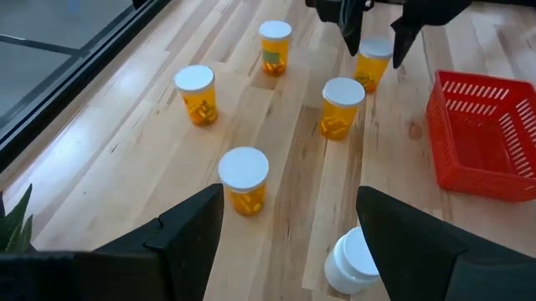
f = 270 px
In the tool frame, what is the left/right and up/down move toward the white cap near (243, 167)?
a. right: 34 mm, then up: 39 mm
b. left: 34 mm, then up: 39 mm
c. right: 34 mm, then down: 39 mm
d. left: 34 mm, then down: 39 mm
d
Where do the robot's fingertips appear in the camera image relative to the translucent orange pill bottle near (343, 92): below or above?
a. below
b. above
a
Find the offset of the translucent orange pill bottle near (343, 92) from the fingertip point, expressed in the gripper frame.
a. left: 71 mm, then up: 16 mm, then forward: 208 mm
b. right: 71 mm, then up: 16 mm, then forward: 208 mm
b
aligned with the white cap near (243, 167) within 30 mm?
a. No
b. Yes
a
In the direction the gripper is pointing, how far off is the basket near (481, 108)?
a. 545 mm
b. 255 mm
b
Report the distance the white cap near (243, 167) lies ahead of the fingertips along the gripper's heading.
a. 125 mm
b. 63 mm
a
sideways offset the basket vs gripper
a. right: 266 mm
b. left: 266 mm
a
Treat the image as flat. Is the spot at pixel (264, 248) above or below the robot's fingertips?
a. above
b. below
b
